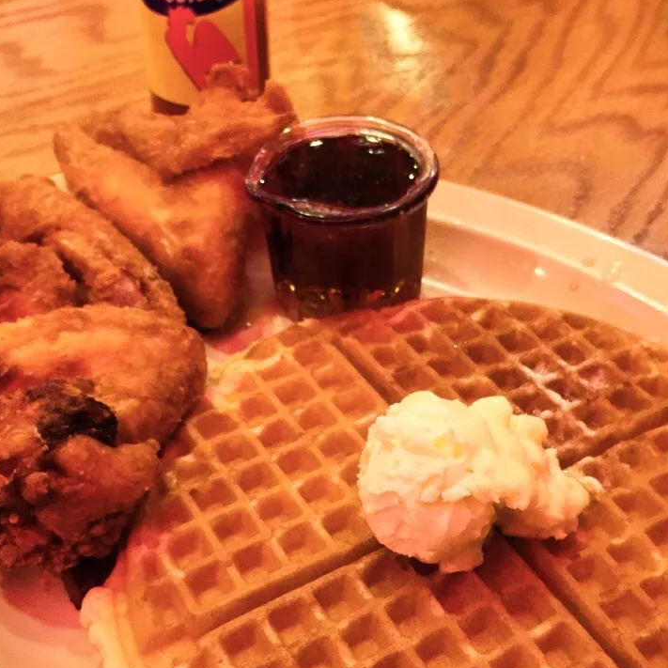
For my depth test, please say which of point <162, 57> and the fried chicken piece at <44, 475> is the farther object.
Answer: point <162, 57>
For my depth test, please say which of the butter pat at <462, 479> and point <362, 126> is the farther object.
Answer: point <362, 126>
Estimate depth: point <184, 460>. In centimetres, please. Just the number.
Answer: 35.5
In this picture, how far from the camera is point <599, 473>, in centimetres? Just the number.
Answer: 35.5
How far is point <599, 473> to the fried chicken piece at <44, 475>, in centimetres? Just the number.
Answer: 13.9
